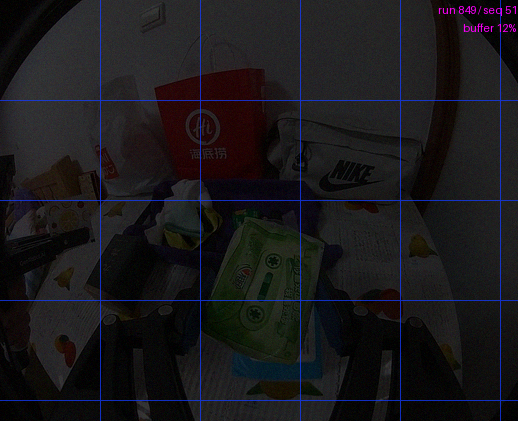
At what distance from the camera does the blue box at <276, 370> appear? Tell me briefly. I'd say 15 centimetres.
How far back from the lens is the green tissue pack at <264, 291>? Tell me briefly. Looks like 9 centimetres.
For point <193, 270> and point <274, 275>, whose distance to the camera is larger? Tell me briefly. Probably point <193, 270>.
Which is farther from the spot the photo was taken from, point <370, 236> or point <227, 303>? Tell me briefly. Point <370, 236> is further.
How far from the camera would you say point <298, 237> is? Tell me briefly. Roughly 11 centimetres.
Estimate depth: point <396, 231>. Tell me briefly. Its depth is about 35 centimetres.
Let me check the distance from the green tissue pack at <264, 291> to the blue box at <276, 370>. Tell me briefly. They're about 12 centimetres apart.
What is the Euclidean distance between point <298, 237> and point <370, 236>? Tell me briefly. Roughly 29 centimetres in a straight line.
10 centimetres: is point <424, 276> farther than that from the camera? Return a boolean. true
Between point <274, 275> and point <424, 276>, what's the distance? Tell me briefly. About 33 centimetres, straight-line.
